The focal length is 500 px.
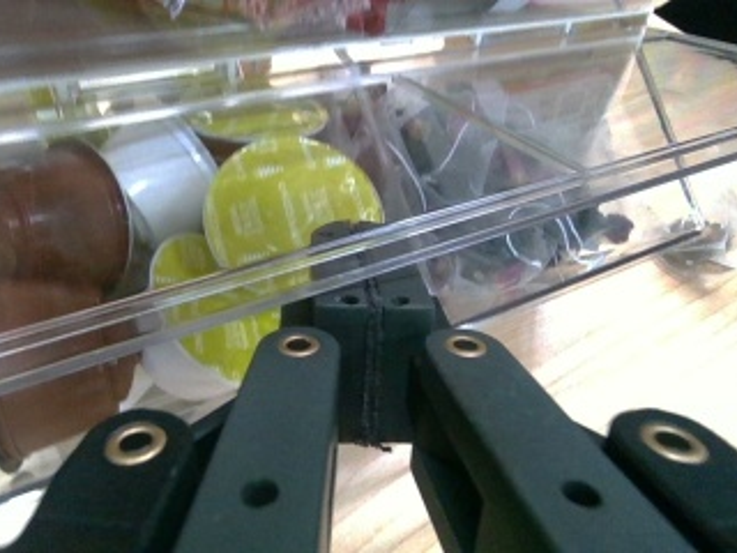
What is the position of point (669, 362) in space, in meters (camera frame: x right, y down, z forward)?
(0.153, 0.044, 0.271)

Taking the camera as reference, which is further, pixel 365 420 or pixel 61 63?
pixel 61 63

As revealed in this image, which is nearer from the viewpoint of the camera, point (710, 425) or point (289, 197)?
point (289, 197)

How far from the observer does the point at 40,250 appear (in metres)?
0.134

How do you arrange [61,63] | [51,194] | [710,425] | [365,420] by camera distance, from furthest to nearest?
[710,425] > [51,194] > [61,63] > [365,420]

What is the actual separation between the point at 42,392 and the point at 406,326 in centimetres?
9.2

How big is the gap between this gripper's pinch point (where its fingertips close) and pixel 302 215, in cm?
4.4

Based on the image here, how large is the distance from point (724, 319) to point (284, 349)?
0.308 meters

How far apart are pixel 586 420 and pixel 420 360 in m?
0.189

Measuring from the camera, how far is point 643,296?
29.5 centimetres

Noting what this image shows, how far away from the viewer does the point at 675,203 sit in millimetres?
217

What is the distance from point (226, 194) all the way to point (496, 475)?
4.36 inches

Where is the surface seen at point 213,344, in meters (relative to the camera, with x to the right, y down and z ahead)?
(-0.039, 0.017, 0.123)

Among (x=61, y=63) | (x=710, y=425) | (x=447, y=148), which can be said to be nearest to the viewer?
(x=61, y=63)

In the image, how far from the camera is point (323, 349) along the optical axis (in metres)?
0.075

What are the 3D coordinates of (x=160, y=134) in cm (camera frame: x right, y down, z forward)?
(-6.6, -4.5, 15.1)

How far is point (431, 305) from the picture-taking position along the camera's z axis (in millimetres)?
88

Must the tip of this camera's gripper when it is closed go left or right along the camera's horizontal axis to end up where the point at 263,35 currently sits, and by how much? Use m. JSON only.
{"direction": "left", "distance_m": 0.027}

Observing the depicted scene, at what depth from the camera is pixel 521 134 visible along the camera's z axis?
222 millimetres

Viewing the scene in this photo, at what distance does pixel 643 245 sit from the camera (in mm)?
218

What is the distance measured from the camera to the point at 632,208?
23.0 cm

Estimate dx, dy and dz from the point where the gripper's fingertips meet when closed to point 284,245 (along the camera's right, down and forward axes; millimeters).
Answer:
(-23, -11, 29)

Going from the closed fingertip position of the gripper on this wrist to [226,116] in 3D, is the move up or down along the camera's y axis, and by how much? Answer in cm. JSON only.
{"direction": "up", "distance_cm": 5.3}

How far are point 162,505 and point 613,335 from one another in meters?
0.268

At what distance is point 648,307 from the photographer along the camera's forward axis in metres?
0.291

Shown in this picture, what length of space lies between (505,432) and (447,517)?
0.061ft

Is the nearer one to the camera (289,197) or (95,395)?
(95,395)
